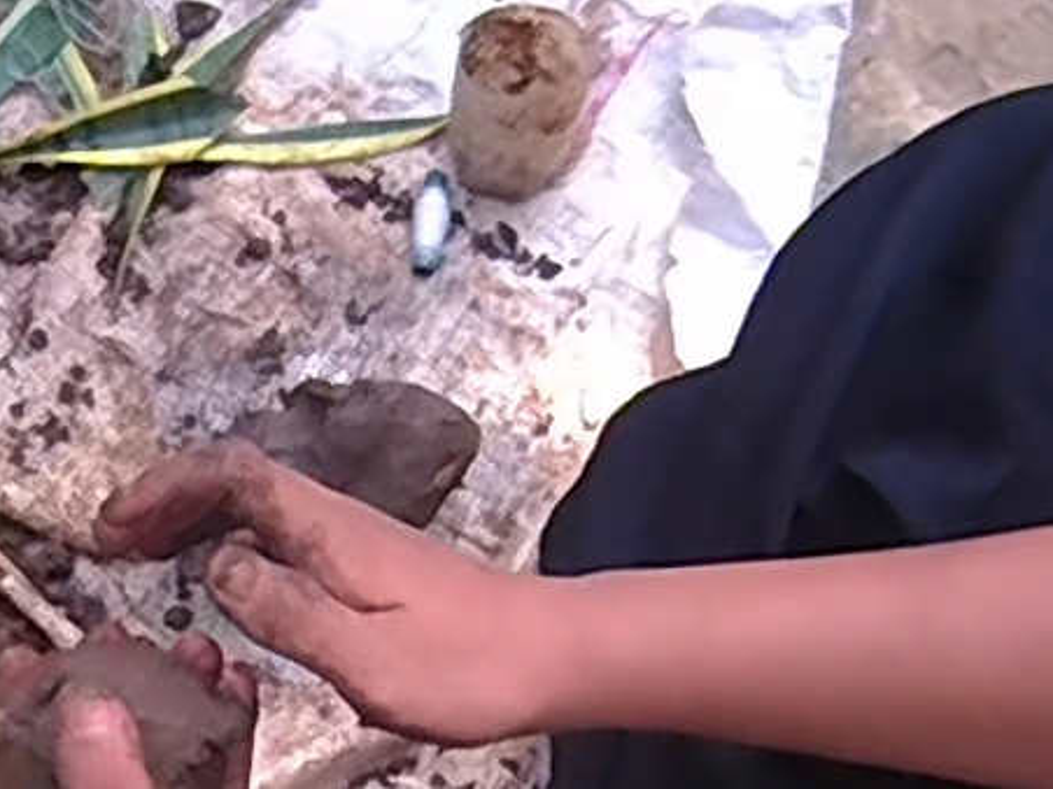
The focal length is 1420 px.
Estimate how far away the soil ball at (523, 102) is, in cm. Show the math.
Edge pixels: (521, 4), (521, 201)
Actual span ~ 10.5 cm
Span in the image = 201 - 4 = 197 px
Depth = focal length * actual span / span in the image = 1420 * 10.5 / 197 = 75.7 cm
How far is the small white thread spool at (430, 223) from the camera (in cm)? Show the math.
Edge pixels: (435, 169), (426, 277)
Actual span ~ 6.0 cm
Span in the image = sqrt((435 - 426)**2 + (277 - 169)**2) = 108 px
Depth = focal length * actual span / span in the image = 1420 * 6.0 / 108 = 78.9 cm
